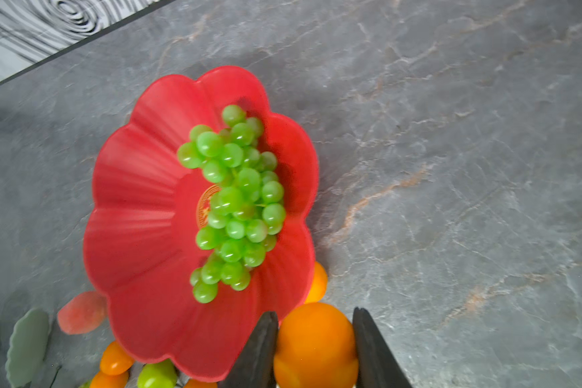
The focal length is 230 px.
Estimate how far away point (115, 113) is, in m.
0.313
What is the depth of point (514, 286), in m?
0.169
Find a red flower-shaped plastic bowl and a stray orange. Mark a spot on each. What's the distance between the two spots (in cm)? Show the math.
Red flower-shaped plastic bowl: at (143, 256), depth ~ 25.0 cm
Stray orange: at (117, 362), depth ~ 24.0 cm
Gap across the image ~ 10.6 cm
Depth gap = 25.0 - 24.0 = 1.0 cm
Distance = sqrt(gap across the image**2 + depth gap**2) = sqrt(10.6**2 + 1.0**2) = 10.6 cm
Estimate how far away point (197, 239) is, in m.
0.196
